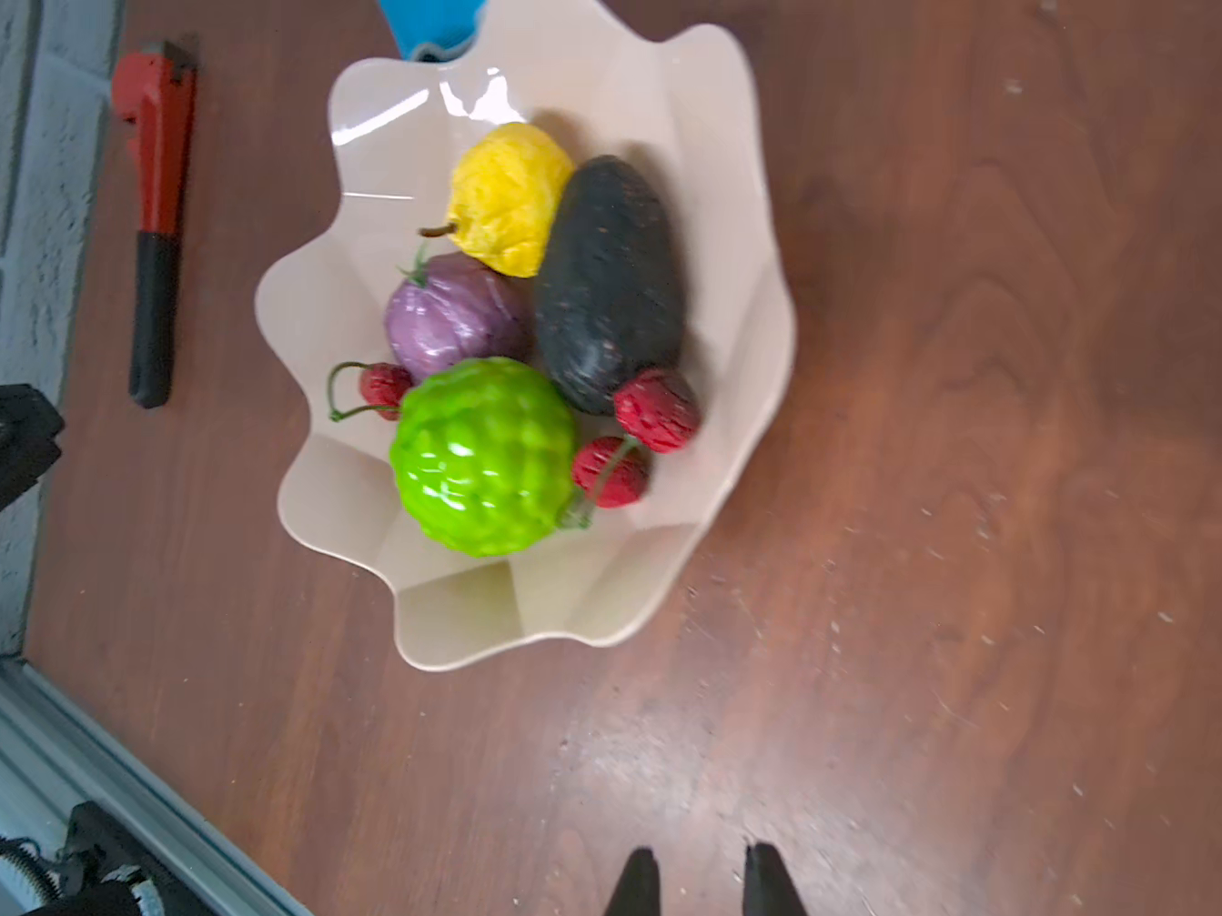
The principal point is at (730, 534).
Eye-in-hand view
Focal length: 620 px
Determine the vector, in cm, from the camera's origin to the bumpy green ball, with components along x right, y down, z forward. (-7.9, -3.7, 22.5)
Using a camera-centered coordinate system with x right, y down, z forward, where is the avocado, in cm? (-3.5, -8.2, 22.4)
